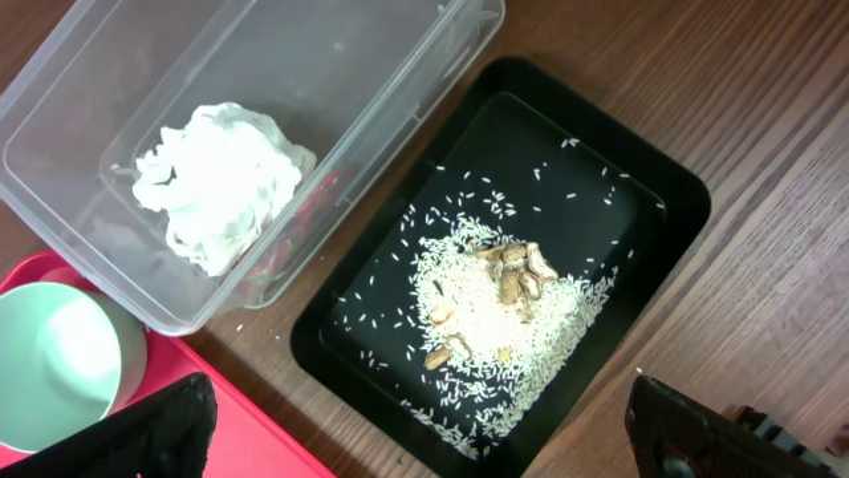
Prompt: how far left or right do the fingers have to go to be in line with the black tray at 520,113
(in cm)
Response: From here, 7.7 cm to the right.

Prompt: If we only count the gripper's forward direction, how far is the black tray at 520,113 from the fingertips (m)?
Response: Around 0.276 m to go.

